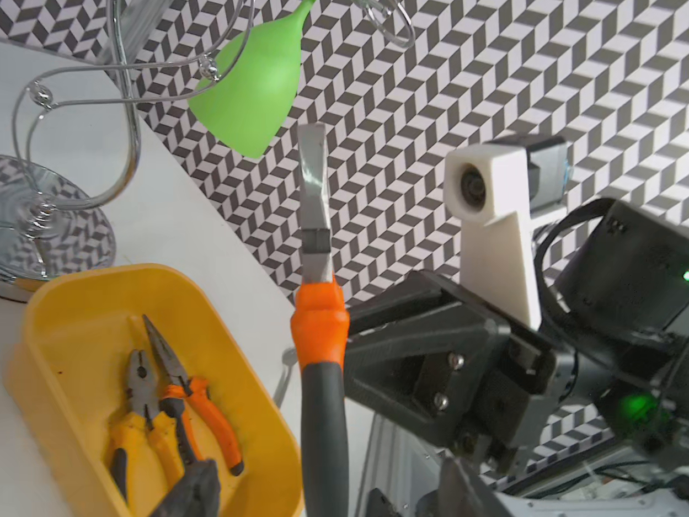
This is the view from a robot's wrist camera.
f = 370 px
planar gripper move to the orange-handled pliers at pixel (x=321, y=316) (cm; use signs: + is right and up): (0.4, 0.9)
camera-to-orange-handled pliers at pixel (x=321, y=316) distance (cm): 13.4
